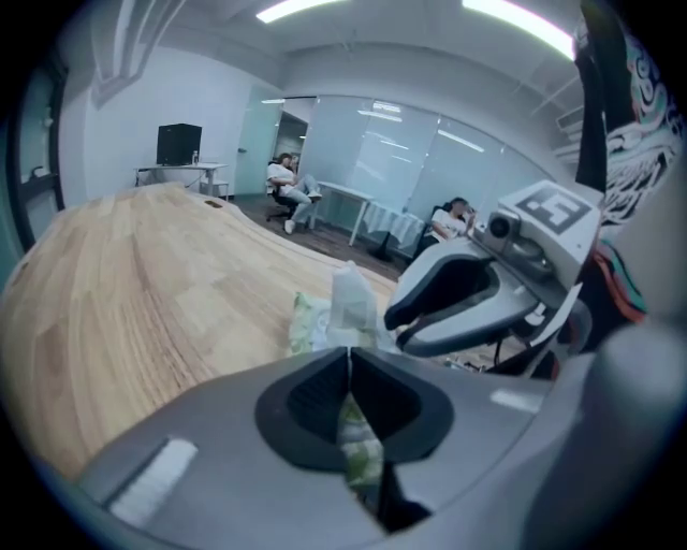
Seen from the camera, the spot at (308, 161) lies at a depth of 297 centimeters.
The straight-line distance between the spot at (308, 161) and the spot at (296, 140) is 81 centimeters.
Between the spot at (271, 165) and the spot at (215, 261), the more distant from the lens is the spot at (271, 165).
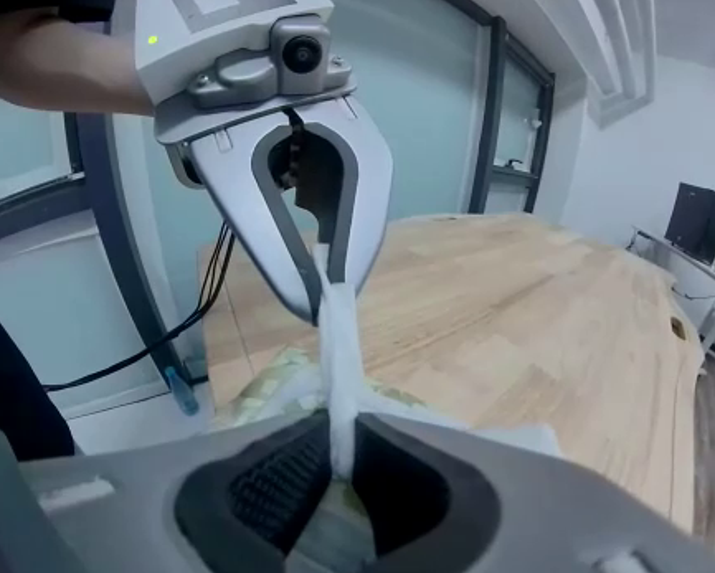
Seen from the camera, the spot at (165, 436) lies at a depth of 70 centimeters.
The straight-line distance between the spot at (542, 241) and the spot at (314, 291) is 83 centimeters.
Between the spot at (385, 170) and the spot at (530, 182), the more distant from the lens is the spot at (530, 182).
